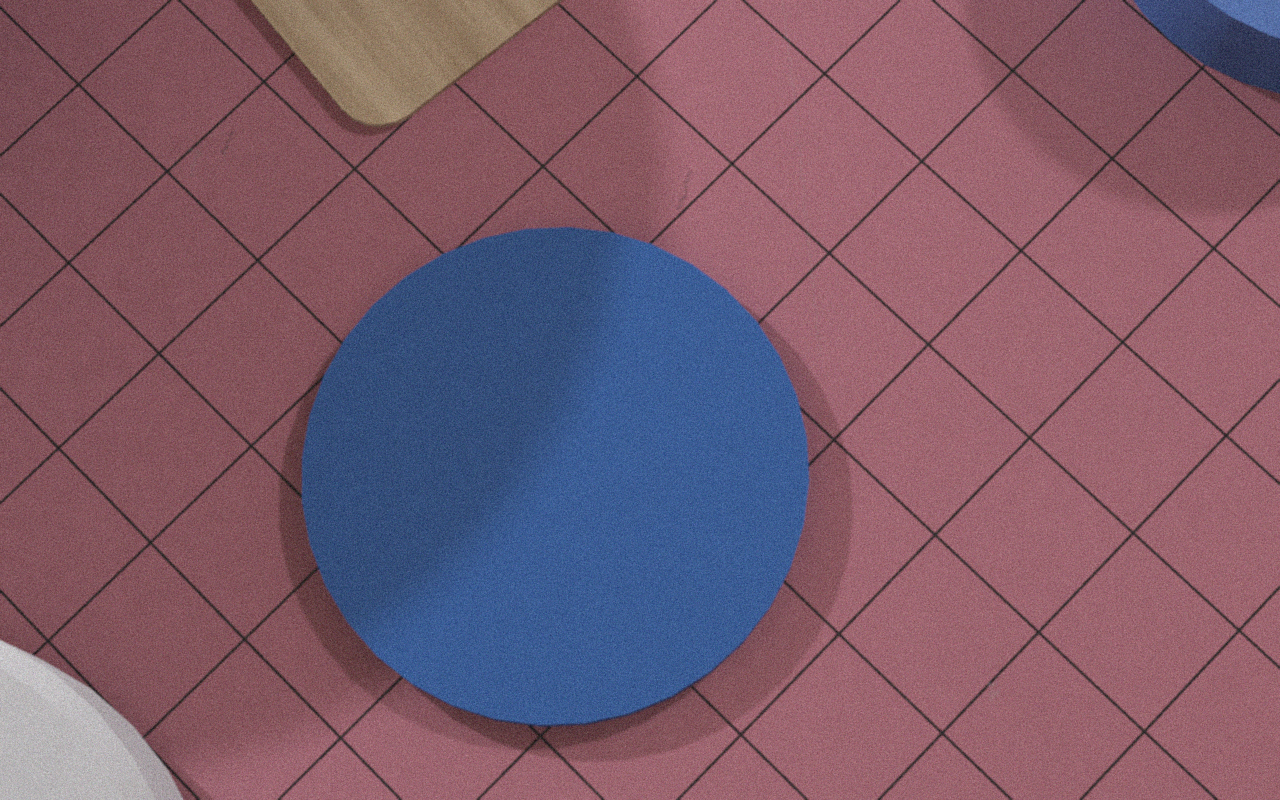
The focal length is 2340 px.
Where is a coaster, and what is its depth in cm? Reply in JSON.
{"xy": [555, 476], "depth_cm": 44.3}
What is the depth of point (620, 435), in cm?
44.4
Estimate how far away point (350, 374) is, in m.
0.449
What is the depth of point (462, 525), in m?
0.441
